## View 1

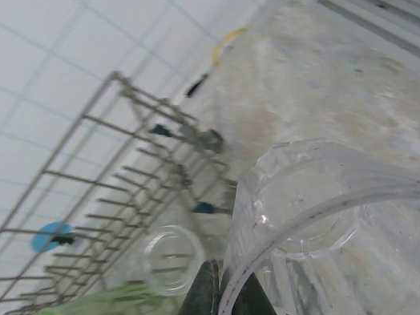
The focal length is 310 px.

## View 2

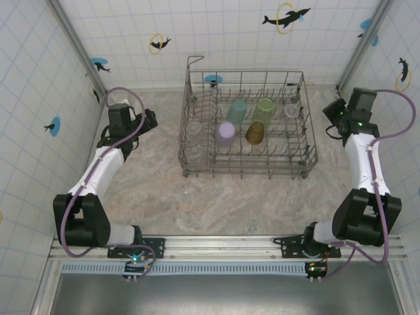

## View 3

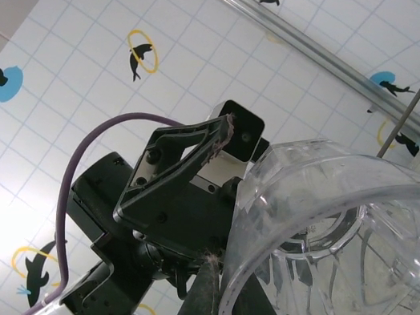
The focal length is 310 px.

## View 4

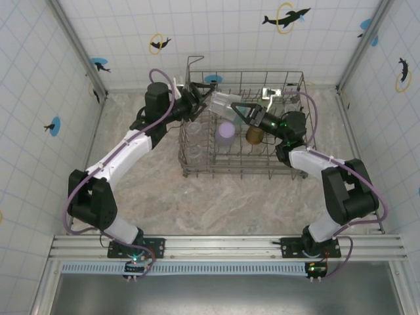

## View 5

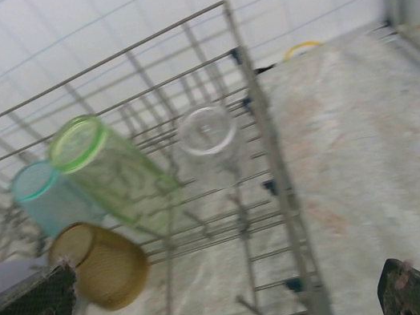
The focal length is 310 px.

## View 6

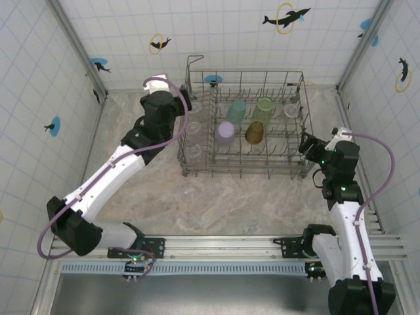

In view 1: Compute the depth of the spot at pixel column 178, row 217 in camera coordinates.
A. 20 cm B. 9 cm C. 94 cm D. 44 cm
D
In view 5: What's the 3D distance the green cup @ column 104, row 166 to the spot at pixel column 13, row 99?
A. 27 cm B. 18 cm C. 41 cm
C
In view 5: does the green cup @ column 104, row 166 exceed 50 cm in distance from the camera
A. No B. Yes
A
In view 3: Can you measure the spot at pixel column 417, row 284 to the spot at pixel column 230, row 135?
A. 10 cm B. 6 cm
A
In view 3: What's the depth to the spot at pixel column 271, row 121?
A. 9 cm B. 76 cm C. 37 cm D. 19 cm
B
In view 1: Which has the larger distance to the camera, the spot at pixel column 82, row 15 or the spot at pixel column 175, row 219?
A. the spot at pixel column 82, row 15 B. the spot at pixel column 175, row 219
B
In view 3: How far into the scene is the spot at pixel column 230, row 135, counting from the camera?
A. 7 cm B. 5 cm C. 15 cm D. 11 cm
C
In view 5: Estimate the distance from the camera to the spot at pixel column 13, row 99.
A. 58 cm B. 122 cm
A
